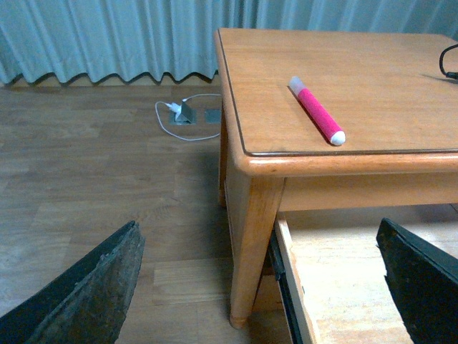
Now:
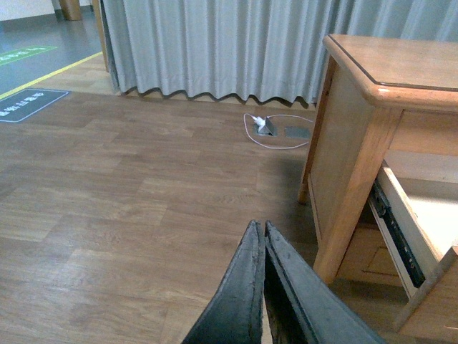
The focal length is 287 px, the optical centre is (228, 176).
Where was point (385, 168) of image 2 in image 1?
[279, 221]
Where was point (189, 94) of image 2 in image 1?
[93, 79]
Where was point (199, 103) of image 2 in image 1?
[105, 89]
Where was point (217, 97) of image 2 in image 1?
[126, 79]
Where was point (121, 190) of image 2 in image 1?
[10, 225]
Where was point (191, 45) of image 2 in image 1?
[81, 20]
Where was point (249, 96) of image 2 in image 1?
[163, 74]
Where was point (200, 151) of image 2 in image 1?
[109, 155]
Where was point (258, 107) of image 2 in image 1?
[175, 87]
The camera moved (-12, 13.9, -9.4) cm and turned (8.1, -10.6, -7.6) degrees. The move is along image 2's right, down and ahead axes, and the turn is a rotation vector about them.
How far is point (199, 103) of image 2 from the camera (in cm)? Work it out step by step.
Same point in image 1: (105, 89)
Lens distortion: small
Without the rotation = (105, 89) rotated by (-8.1, 10.6, 7.6) degrees = (175, 125)
Disparity in x = 175 - 199 = -24 px
Pixels from centre = 175 - 228 = -53 px
Depth = (focal length · move right - pixels from centre · move ahead) / disparity = (287 · (-12) - (-53) · (-9.4)) / (-24) = (-3444 - 498.2) / (-24) = -3942.2 / (-24) = 164.3 cm
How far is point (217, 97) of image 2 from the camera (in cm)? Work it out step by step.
Same point in image 1: (126, 79)
Lens distortion: small
Without the rotation = (126, 79) rotated by (-8.1, 10.6, 7.6) degrees = (195, 117)
Disparity in x = 195 - 217 = -22 px
Pixels from centre = 195 - 228 = -33 px
Depth = (focal length · move right - pixels from centre · move ahead) / disparity = (287 · (-12) - (-33) · (-9.4)) / (-22) = (-3444 - 310.2) / (-22) = -3754.2 / (-22) = 170.6 cm
